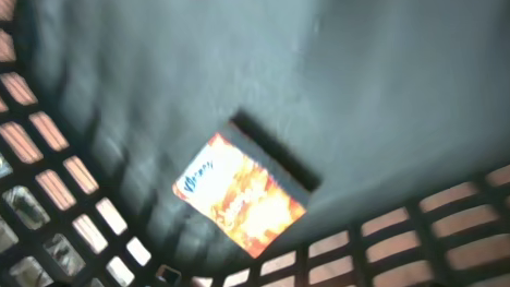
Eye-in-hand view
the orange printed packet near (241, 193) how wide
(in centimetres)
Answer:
7.0
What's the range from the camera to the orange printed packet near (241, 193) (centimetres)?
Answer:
21.7
